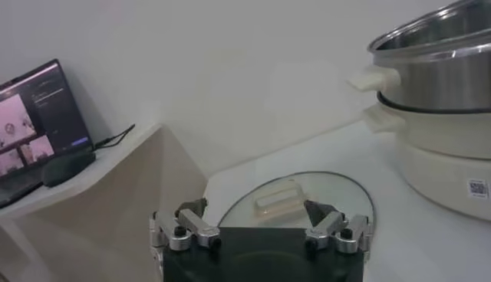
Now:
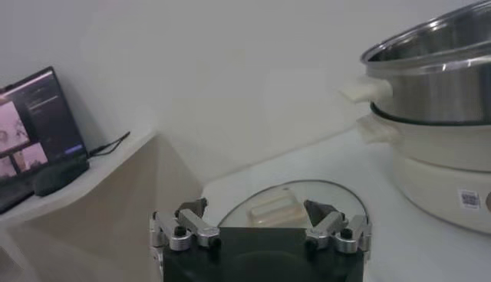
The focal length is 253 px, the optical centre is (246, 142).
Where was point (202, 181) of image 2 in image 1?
[207, 174]
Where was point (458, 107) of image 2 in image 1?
[468, 95]
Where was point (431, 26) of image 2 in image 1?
[440, 14]
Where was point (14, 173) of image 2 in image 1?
[21, 165]
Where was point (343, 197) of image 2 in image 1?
[348, 188]
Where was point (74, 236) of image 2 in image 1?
[80, 227]
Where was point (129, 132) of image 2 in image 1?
[134, 124]
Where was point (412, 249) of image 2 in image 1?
[418, 238]
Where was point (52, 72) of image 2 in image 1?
[57, 64]
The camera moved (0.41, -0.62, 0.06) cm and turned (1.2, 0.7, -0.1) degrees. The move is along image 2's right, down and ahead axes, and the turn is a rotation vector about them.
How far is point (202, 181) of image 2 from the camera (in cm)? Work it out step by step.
Same point in image 1: (207, 174)
Lens distortion: small
Corrected for the turn = (207, 174) rotated by (-1.2, -0.7, 0.1) degrees = (204, 179)
Shift in x = 204 − 202 = 2 px, too small to triangulate
Estimated depth ≈ 75.2 cm
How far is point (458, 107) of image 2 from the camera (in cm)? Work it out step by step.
Same point in image 1: (468, 95)
Lens distortion: small
Corrected for the turn = (468, 95) rotated by (-1.2, -0.7, 0.1) degrees = (462, 101)
Shift in y = 101 − 107 = -6 px, too small to triangulate
Estimated depth ≈ 24.1 cm
